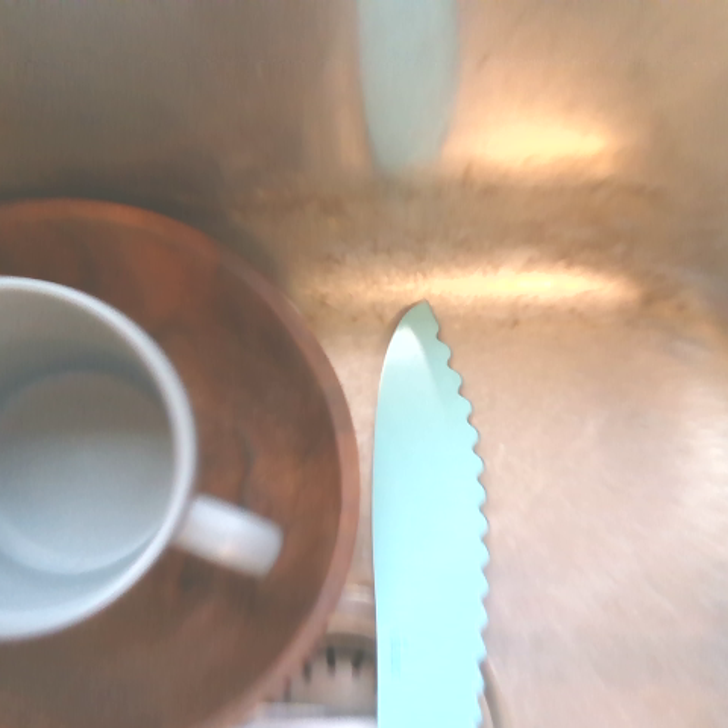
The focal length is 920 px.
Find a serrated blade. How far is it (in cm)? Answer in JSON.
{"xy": [428, 493], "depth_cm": 32.6}
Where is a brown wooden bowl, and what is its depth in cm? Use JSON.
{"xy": [202, 643], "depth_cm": 30.5}
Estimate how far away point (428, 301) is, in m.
0.335
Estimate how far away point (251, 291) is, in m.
0.289
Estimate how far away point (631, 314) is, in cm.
33.3
